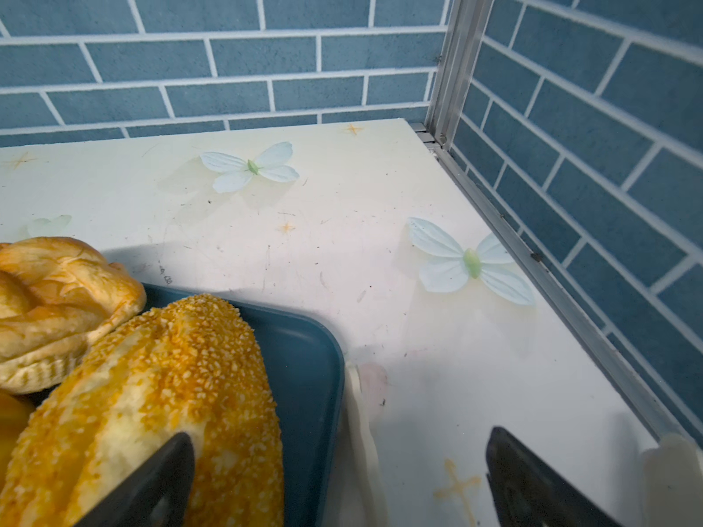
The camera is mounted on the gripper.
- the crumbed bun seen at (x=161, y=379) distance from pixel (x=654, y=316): 32.3 cm
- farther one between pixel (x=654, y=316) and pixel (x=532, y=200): pixel (x=532, y=200)
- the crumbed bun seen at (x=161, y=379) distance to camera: 10.4 cm
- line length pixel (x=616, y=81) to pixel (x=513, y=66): 11.9 cm
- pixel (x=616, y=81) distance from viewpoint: 24.5 cm
